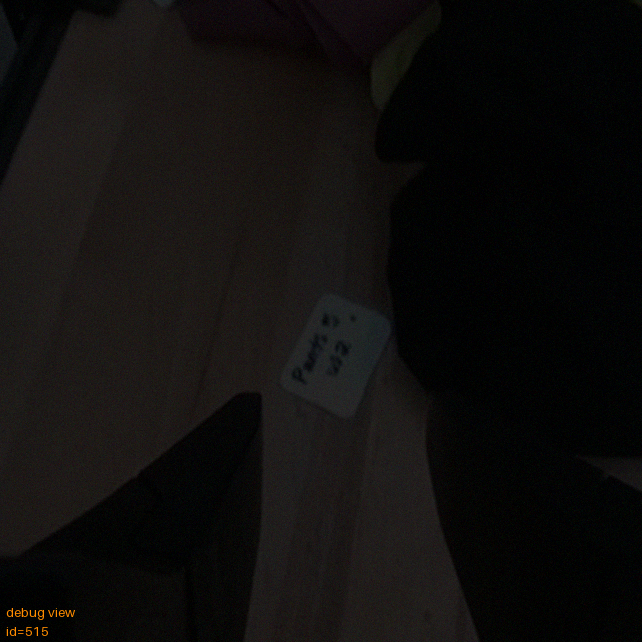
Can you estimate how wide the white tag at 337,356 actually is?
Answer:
About 3.4 cm.
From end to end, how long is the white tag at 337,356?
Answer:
About 4.9 cm.
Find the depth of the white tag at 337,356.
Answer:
About 29.4 cm.
